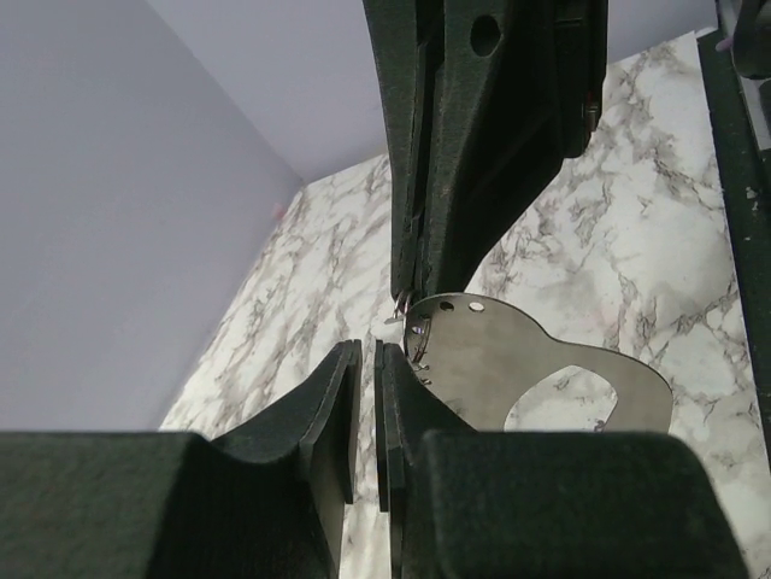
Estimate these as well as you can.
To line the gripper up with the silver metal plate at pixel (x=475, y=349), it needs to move 0.035 m right.
